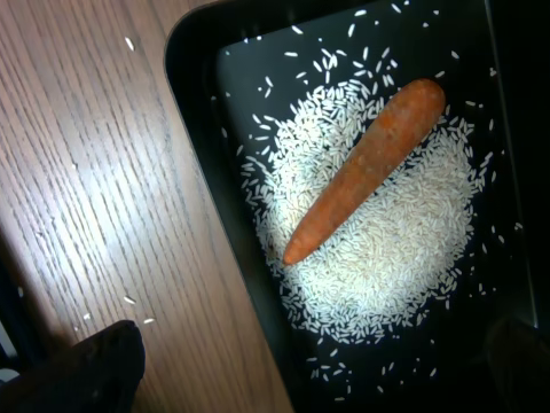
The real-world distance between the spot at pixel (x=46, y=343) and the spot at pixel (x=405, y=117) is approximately 25.7 centimetres.
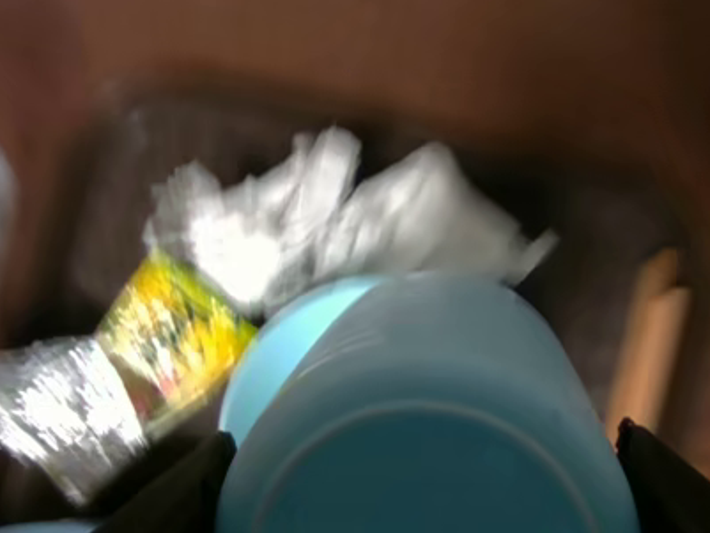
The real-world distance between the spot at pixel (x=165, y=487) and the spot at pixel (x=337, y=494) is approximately 2.7 centimetres.
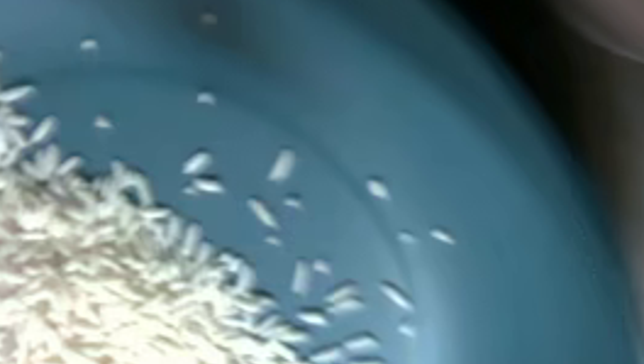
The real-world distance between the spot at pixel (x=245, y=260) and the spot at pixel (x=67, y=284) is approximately 3.5 centimetres.
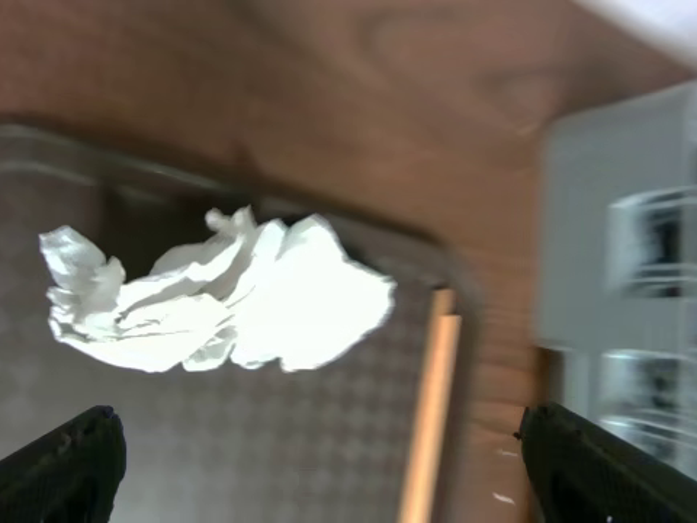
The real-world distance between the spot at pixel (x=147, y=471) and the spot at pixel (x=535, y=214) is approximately 30.4 centimetres.
